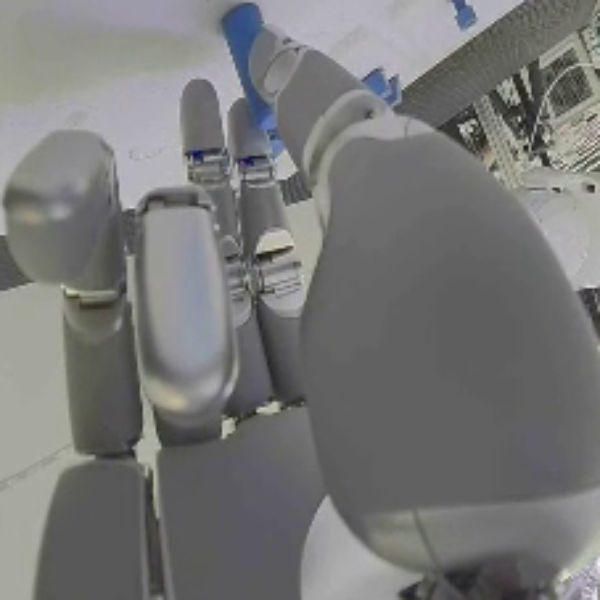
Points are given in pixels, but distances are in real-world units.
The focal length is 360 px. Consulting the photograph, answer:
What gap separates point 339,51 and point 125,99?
5.00 inches

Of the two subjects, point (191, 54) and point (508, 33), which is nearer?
point (191, 54)

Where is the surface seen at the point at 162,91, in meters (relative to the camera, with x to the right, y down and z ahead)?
(-0.067, -0.075, 0.149)

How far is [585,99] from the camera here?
5.735 ft

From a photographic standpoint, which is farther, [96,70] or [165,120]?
[165,120]

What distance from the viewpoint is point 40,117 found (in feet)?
0.39

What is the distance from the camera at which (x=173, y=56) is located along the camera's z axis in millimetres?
131

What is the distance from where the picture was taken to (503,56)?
0.38 metres

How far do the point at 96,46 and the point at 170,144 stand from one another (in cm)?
10.2

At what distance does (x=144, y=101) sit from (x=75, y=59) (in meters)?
0.05

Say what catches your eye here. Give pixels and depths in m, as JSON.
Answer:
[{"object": "peg", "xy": [244, 43], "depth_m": 0.111}]

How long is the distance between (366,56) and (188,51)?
0.13m

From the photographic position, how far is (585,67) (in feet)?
5.37

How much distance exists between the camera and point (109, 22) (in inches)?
3.82

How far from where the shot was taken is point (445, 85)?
0.38 m

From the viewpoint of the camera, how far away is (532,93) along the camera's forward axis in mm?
637

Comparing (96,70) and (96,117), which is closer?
(96,70)

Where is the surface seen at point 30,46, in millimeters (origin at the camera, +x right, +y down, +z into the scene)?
(-91, -59, 86)
